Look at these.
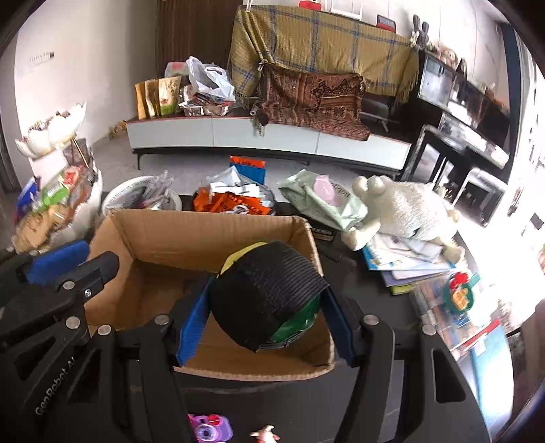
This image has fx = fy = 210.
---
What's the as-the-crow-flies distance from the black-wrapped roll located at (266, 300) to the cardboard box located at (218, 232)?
14.5 cm
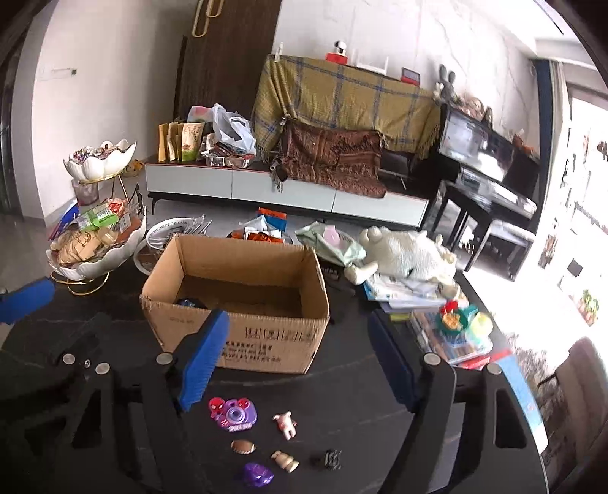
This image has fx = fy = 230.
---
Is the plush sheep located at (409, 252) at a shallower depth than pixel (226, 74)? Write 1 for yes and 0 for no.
1
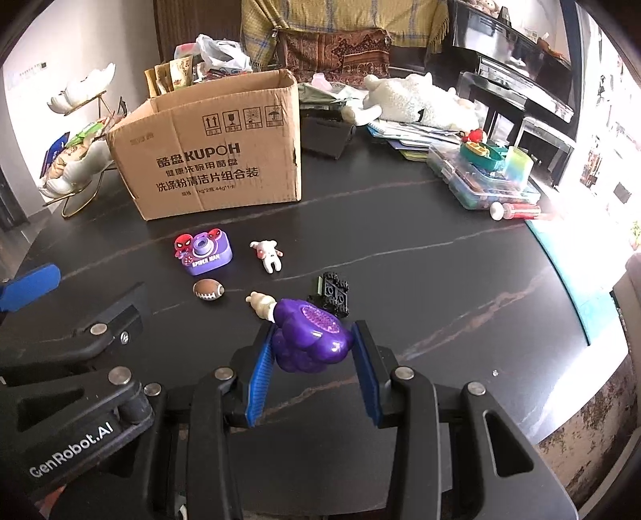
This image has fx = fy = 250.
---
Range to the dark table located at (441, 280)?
23.3 cm
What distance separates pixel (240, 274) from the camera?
24.2 cm
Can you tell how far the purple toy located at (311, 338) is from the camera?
9.5 cm
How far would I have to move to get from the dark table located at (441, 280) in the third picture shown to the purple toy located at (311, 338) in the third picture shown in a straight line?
19.2 cm
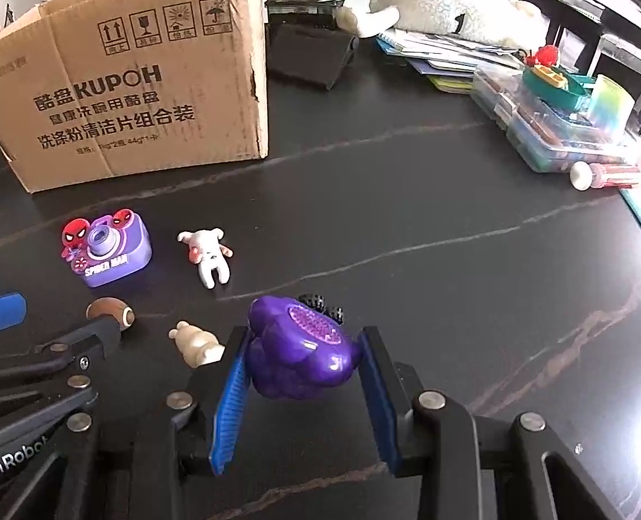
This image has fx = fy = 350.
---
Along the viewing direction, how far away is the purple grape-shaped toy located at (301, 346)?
9.6 cm
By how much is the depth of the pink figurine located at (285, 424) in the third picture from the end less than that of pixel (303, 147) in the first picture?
96.3 cm
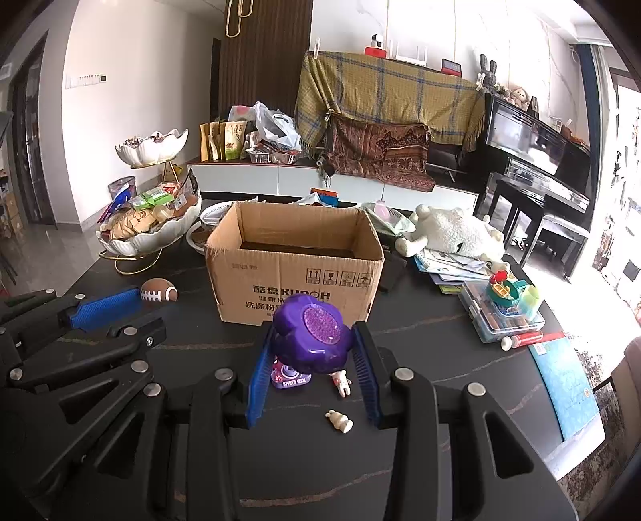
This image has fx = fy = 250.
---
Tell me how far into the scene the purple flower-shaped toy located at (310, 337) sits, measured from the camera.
9.7 cm
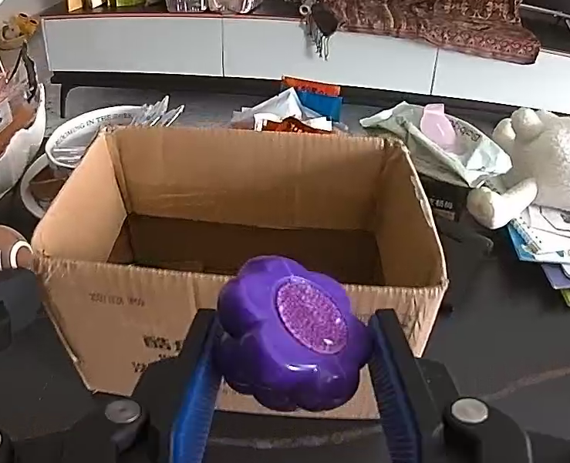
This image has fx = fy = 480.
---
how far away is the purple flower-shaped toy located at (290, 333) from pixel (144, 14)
146.5 cm
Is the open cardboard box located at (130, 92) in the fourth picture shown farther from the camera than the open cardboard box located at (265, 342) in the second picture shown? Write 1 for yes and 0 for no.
0
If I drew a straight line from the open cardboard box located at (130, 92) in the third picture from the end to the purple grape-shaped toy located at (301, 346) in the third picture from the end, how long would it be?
19.9 cm
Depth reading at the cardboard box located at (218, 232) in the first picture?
21.9 cm
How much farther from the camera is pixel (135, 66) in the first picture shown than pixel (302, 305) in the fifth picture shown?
186.3 cm
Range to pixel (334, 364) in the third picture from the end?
9.8 cm
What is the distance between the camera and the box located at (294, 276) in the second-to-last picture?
31.2 cm
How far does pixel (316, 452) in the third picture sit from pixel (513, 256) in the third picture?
32.4 cm
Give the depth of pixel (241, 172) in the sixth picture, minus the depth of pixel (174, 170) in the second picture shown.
-95.7 cm
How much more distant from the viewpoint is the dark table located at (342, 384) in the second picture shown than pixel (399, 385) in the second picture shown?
26.1 cm
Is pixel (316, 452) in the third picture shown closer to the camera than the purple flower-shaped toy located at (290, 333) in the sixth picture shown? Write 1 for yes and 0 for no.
0
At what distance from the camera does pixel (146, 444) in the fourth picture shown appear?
6.0 cm
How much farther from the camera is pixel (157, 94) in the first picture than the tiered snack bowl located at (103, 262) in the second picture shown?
74.2 cm
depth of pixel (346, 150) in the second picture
146.2 cm
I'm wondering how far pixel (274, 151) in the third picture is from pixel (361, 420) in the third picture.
26.9 cm
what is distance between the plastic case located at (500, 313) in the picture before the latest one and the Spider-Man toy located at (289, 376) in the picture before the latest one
40.5 cm
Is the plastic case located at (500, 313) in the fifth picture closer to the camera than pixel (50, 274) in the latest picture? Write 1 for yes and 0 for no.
0
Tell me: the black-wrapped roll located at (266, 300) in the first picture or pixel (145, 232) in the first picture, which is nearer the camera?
the black-wrapped roll located at (266, 300) in the first picture
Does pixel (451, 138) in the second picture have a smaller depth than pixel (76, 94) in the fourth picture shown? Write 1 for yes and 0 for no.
0
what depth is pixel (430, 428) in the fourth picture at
7.1 cm
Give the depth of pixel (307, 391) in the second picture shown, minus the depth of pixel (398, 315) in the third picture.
10.3 cm
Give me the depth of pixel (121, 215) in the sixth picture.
36.9 cm
